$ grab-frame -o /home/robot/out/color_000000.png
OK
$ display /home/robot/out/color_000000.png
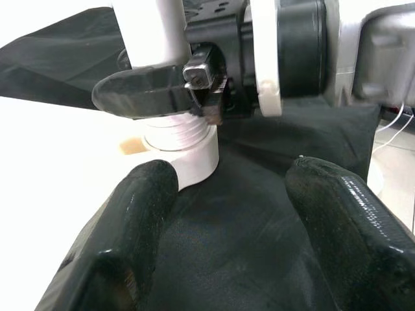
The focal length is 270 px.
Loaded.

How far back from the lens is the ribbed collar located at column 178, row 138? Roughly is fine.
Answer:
Somewhere near 15 cm.
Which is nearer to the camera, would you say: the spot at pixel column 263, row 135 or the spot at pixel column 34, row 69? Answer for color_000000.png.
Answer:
Pretty sure it's the spot at pixel column 263, row 135.
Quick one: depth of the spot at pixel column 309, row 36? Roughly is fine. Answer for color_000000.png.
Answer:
Its depth is about 10 cm.
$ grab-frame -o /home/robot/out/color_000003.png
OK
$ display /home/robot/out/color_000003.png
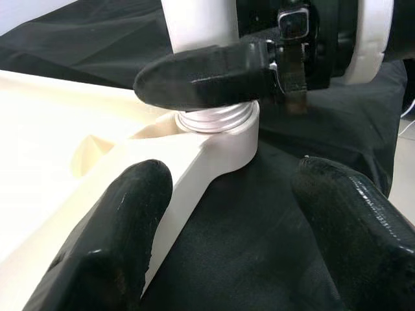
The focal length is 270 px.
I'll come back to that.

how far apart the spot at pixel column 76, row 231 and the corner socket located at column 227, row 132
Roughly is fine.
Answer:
9 cm or so.
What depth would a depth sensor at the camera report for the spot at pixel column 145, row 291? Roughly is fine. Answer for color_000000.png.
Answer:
Around 7 cm.
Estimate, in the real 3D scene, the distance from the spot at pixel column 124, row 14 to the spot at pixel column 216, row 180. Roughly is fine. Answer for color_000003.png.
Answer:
My estimate is 36 cm.
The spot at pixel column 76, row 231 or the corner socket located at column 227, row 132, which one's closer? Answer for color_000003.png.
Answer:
That would be the spot at pixel column 76, row 231.
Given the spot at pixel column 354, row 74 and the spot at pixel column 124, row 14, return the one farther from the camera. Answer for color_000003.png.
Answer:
The farther one is the spot at pixel column 124, row 14.
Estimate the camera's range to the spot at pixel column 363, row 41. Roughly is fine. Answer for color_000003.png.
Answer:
That's 9 cm.
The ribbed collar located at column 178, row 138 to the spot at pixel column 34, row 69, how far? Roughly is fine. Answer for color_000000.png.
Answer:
Roughly 30 cm in a straight line.
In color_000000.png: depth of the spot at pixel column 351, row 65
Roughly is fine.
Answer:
Close to 11 cm.
